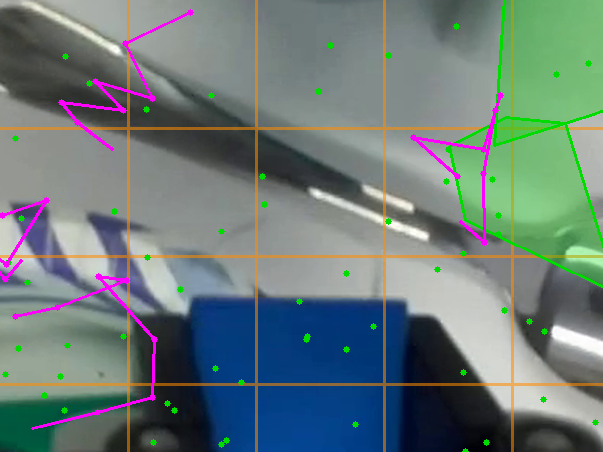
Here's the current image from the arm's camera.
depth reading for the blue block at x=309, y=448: 0.16 m.
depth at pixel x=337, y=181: 0.24 m.
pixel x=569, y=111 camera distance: 0.24 m.
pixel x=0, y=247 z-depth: 0.19 m.
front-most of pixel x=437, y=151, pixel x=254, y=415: Pixel x=254, y=415.
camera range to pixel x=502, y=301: 0.25 m.
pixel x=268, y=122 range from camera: 0.24 m.
